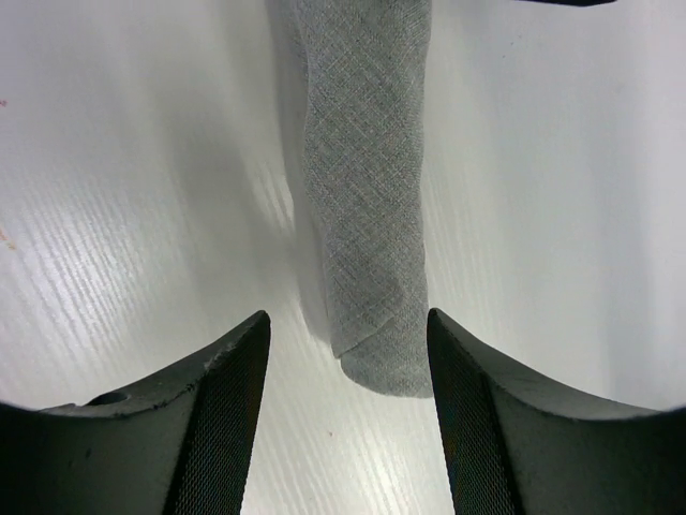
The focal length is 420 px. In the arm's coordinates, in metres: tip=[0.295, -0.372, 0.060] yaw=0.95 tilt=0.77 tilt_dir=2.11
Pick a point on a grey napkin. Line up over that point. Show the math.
Grey napkin: pixel (370, 215)
Where the gripper would land: (308, 282)
Error right in the picture ≈ 0.016 m
Error up in the picture ≈ 0.032 m
Picture right, in the arm's axes = (cos(yaw), sin(yaw)) = (cos(0.95), sin(0.95)) = (0.582, 0.813)
Picture up, in the arm's axes = (-sin(yaw), cos(yaw)) = (-0.813, 0.582)
Move = error right * picture right + error up * picture up = 0.016 * (0.582, 0.813) + 0.032 * (-0.813, 0.582) = (-0.017, 0.032) m
New position = tip + move = (0.295, -0.372) + (-0.017, 0.032) = (0.278, -0.340) m
Length of the move = sqrt((-0.017)^2 + 0.032^2) = 0.036 m
Lined up before the move (within 0.02 m)? 0.036 >= 0.02, so no
